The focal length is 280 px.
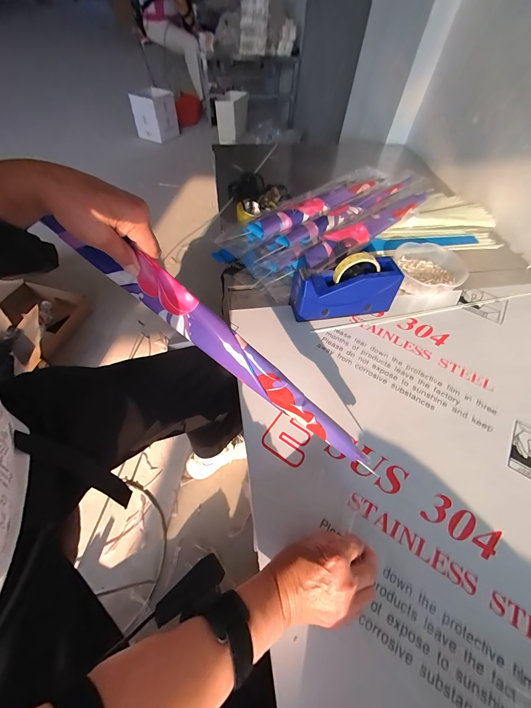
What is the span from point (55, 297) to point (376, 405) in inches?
48.57

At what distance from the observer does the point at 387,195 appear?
0.78m

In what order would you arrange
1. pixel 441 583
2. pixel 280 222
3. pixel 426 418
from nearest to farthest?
pixel 441 583 < pixel 426 418 < pixel 280 222

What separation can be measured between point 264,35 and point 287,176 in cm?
163.8

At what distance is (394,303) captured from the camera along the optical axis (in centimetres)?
65.8

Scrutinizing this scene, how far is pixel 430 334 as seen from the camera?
1.862 feet

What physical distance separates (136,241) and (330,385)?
36.5 centimetres

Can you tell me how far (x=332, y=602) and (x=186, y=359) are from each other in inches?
14.67

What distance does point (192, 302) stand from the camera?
315 mm

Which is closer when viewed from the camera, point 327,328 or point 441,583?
point 441,583

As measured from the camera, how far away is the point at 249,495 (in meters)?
0.40

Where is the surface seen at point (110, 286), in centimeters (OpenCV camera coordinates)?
(-61.3, -26.6, 109.7)

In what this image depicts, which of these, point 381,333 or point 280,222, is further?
point 280,222

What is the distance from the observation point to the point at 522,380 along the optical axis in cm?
50.2

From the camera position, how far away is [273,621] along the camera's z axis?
10.46 inches

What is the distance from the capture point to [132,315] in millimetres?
1099

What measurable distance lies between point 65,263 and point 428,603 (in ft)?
4.52

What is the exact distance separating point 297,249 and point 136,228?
43.3 cm

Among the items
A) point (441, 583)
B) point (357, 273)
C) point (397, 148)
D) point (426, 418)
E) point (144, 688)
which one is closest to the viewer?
point (144, 688)

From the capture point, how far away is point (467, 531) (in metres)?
0.37

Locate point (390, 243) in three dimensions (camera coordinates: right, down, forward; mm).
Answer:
(330, -293, 734)

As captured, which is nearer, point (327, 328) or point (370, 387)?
point (370, 387)

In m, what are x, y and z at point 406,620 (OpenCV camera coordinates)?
(0.162, 0.305, 0.318)
